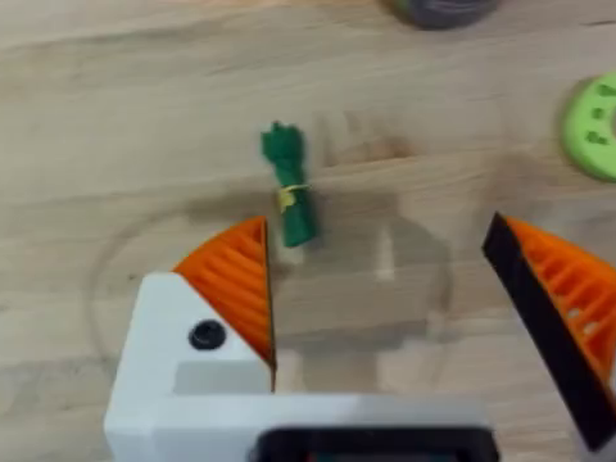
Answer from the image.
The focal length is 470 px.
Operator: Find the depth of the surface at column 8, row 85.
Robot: 0.397 m
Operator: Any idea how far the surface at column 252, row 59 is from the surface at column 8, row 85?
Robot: 0.219 m
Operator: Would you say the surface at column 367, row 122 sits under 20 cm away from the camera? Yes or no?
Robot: no
